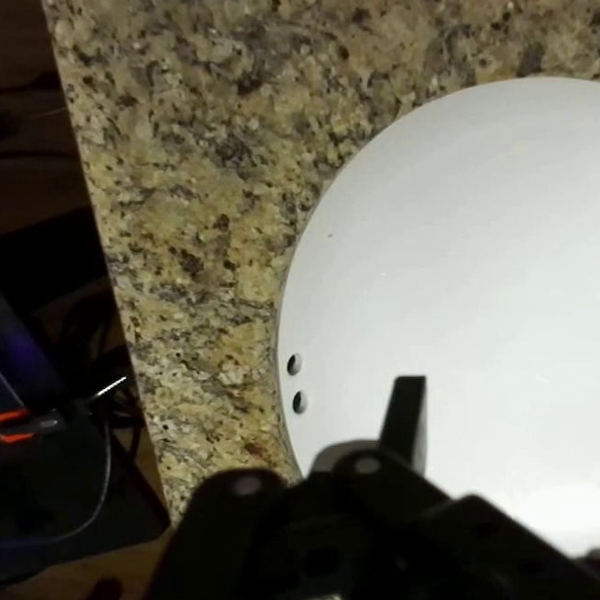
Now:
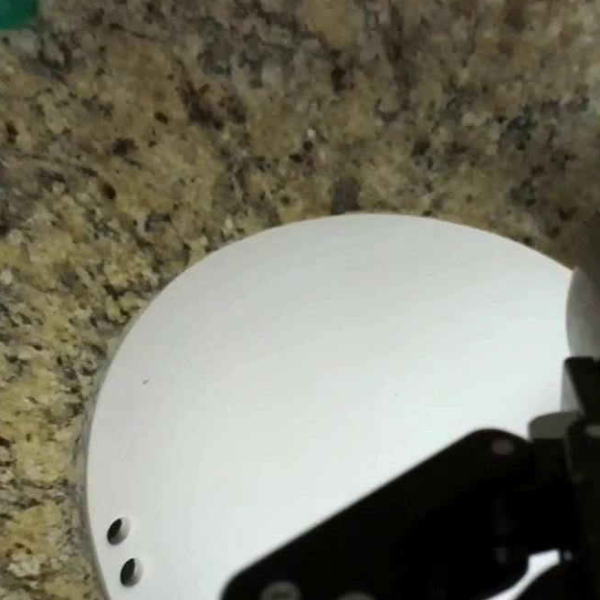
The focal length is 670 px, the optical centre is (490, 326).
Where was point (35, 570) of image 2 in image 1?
[238, 379]
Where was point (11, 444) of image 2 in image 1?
[236, 267]
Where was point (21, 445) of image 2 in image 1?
[244, 269]
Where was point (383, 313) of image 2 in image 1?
[547, 166]
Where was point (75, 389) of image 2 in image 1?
[292, 222]
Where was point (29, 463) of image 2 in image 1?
[248, 285]
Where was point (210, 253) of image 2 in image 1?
[415, 108]
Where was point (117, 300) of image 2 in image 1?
[337, 145]
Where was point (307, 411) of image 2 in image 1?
[472, 253]
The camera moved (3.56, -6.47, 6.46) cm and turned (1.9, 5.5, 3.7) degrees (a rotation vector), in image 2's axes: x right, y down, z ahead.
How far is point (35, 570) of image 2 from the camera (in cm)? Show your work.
Match in image 1: (238, 379)
Lens distortion: small
Corrected for the turn = (238, 379) rotated by (-1.9, -5.5, -3.7) degrees = (165, 423)
Parallax in y = 423 - 570 = -147 px
Pixels from centre = 423 - 326 = 97 px
Depth = (focal length × move down - pixels from centre × move ahead) / parallax = (670 × (-6.47) - 97 × 6.46) / (-147) = (-4334.9 - 626.62) / (-147) = -4961.52 / (-147) = 33.8 cm
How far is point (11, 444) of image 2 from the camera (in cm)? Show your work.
Match in image 1: (236, 267)
Lens distortion: small
Corrected for the turn = (236, 267) rotated by (-1.9, -5.5, -3.7) degrees = (157, 307)
Parallax in x = 157 - 11 = 146 px
Pixels from centre = 157 - 490 = -333 px
Depth = (focal length × move right - pixels from centre × move ahead) / parallax = (670 × 3.56 - (-333) × 6.46) / 146 = (2385.2 - (-2151.18)) / 146 = 4536.38 / 146 = 31.1 cm
